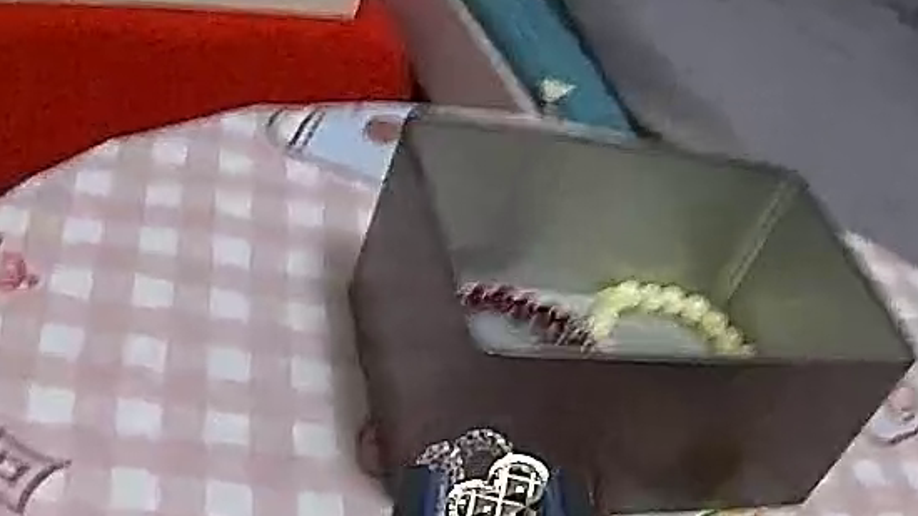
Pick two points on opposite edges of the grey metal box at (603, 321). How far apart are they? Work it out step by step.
Actual size ≈ 16.2 cm
Edges: (354, 273), (900, 380)
Size in pixels = √((900 - 354)² + (380 - 273)²) = 556 px
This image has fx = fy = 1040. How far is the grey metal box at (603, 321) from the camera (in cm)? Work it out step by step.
Depth = focal length · actual size / size in pixels = 1040 · 16.2 / 556 = 30.3 cm
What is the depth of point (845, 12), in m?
1.317
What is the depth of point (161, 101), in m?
1.144
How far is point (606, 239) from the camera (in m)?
0.344
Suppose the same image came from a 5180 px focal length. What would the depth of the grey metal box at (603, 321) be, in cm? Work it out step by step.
Depth = focal length · actual size / size in pixels = 5180 · 16.2 / 556 = 150.9 cm
